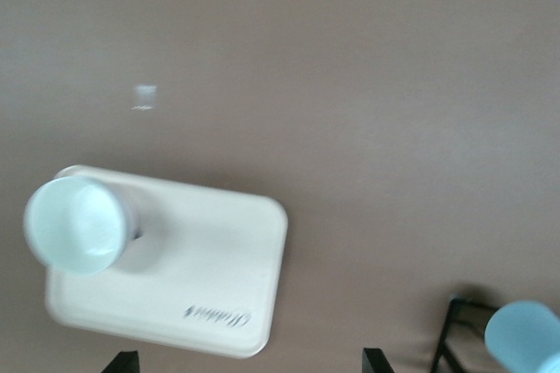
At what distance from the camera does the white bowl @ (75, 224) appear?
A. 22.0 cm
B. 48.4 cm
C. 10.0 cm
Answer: B
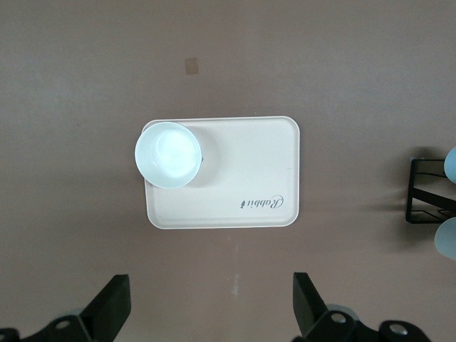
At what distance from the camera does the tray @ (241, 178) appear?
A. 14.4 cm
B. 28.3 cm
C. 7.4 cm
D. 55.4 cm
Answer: D
